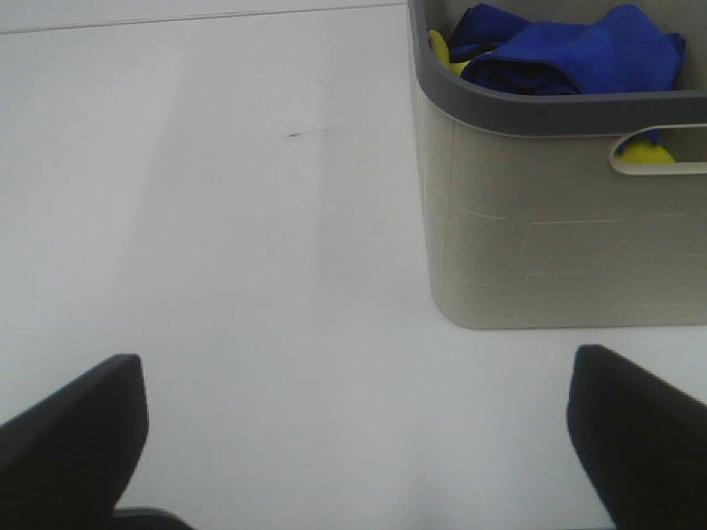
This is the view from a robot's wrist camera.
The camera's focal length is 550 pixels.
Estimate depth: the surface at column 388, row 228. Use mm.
467

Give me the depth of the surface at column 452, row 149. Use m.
0.268

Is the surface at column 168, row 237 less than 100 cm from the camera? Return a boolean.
true

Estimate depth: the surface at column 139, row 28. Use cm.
68.9

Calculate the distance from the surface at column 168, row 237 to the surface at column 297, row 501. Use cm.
24.5

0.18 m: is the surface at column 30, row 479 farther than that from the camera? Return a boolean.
false

